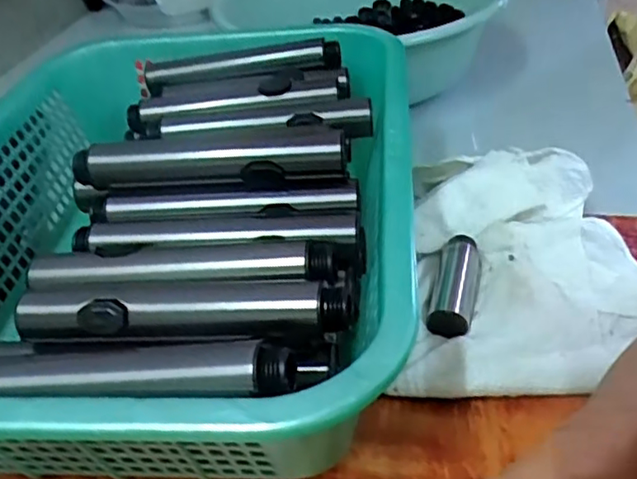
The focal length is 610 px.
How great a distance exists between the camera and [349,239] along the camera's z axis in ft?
0.99

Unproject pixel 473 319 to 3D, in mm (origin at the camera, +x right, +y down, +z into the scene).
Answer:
(93, 48, 362)

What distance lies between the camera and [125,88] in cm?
52.8

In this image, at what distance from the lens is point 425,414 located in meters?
0.33

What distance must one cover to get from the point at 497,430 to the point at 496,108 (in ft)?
2.01

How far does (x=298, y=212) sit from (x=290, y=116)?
0.335ft

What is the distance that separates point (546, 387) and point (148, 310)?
212 millimetres

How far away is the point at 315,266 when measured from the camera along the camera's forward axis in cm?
28.0

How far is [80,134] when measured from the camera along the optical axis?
517 mm

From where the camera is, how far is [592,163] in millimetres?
1182

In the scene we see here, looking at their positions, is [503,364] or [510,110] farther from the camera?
[510,110]

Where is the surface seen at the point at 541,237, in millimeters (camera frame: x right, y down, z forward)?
(150, -1, 407)

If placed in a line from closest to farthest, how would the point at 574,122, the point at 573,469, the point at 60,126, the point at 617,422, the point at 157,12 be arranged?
the point at 573,469, the point at 617,422, the point at 60,126, the point at 157,12, the point at 574,122

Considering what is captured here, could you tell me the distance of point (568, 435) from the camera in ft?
0.70

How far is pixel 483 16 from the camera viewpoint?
0.58 meters

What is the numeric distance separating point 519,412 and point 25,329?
0.25m

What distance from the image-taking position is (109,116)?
52.9cm

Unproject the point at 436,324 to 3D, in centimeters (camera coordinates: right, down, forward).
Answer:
(6.9, 4.9, 35.4)

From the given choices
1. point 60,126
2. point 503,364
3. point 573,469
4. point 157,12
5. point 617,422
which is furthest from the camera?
point 157,12

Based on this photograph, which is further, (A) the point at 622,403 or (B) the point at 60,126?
(B) the point at 60,126

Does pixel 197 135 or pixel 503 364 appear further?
pixel 197 135

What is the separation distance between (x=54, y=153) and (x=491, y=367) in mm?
368

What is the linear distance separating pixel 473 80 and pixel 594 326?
16.81 inches
